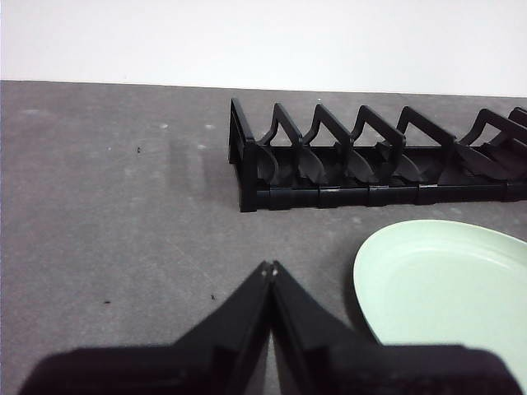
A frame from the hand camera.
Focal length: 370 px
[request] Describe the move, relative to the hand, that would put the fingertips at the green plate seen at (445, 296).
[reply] 13.7 centimeters to the right, 10.4 centimeters down and 13.4 centimeters forward
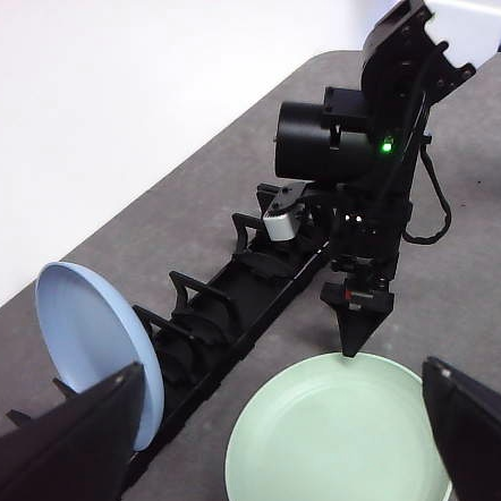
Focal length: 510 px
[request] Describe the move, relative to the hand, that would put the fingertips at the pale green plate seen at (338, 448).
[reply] 4.9 centimeters to the right, 24.2 centimeters down and 26.8 centimeters forward
